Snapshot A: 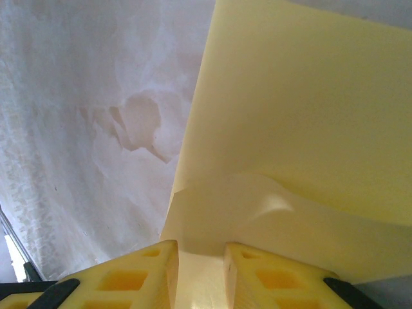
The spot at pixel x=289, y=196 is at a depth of 69mm.
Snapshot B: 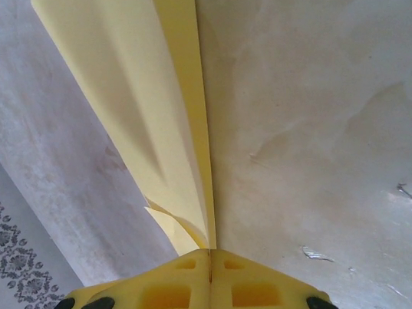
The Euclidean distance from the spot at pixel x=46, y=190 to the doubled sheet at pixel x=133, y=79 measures 349mm.
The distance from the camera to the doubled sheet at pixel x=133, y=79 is 130mm.
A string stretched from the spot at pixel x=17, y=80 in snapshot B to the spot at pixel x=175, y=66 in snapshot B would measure 228mm.
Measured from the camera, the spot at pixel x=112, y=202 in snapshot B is 252mm away.
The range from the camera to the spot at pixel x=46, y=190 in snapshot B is 412mm.
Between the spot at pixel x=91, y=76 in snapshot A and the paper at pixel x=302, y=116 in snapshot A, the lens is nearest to the paper at pixel x=302, y=116 in snapshot A.
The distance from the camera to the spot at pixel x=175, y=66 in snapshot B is 107mm.
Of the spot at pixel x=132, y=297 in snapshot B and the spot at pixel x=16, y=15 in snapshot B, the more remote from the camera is the spot at pixel x=16, y=15 in snapshot B.
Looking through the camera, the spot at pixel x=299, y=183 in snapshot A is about 66mm away.
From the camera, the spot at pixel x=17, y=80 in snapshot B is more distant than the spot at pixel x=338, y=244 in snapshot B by 160mm.
